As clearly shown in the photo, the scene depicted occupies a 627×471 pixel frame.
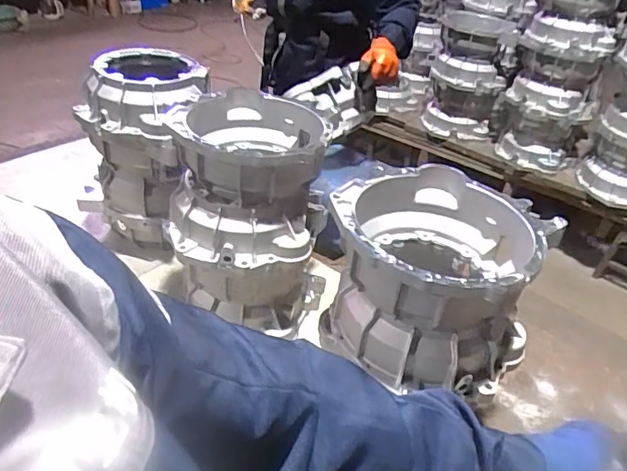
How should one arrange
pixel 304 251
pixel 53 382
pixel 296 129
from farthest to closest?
pixel 296 129 > pixel 304 251 > pixel 53 382

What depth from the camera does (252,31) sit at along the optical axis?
62.63 inches

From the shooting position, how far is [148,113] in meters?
1.173

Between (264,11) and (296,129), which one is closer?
(296,129)

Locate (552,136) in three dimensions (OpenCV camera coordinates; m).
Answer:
(0.964, -0.400, 2.081)

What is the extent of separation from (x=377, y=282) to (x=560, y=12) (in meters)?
1.591

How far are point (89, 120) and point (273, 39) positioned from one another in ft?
2.251

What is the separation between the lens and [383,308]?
0.816m

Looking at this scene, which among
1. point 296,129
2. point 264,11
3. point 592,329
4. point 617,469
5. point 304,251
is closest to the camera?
point 617,469

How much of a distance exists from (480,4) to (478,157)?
0.684 metres

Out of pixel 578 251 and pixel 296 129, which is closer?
pixel 296 129

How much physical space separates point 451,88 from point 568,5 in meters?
0.560

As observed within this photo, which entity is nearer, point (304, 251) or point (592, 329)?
point (304, 251)

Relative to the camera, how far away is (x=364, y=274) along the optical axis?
0.782 metres

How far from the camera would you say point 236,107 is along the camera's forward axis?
1.194 meters

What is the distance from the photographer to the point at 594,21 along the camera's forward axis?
183.5 centimetres

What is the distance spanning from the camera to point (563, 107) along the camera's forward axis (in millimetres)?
2051

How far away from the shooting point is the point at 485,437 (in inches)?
15.30

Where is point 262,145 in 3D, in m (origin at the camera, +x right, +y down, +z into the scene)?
(-0.121, -0.212, 1.220)

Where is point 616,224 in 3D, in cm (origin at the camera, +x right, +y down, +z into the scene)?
(120.4, -4.3, 205.3)

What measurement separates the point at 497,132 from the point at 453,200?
59.01 inches

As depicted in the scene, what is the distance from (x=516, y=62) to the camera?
2.240 meters

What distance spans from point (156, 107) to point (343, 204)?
580 mm
